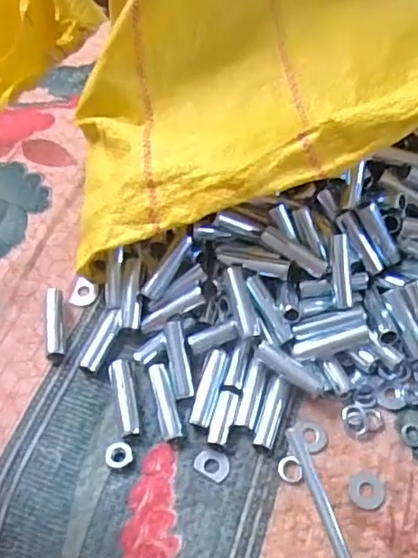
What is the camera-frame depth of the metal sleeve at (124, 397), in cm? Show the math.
Opposite edges: (117, 359), (132, 435)
Actual size across the view ≈ 4.3 cm
Size in the image = sqrt((132 - 117)^2 + (435 - 359)^2) = 77 px
Focal length ≈ 580 px
Depth = focal length * actual size / size in the image = 580 * 4.3 / 77 = 32.4 cm
